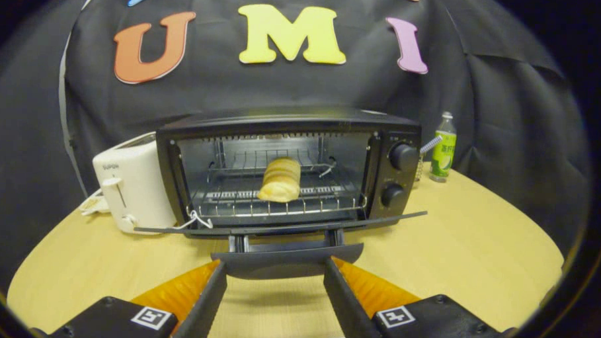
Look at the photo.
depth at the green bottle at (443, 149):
0.466 meters.
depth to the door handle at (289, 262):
0.143 meters.
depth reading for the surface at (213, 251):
0.256 meters.
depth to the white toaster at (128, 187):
0.228 meters.
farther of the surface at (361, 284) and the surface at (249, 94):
The surface at (249, 94).
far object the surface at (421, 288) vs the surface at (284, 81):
The surface at (284, 81).
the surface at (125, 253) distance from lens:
0.219 meters.
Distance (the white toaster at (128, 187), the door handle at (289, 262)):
0.249 meters.
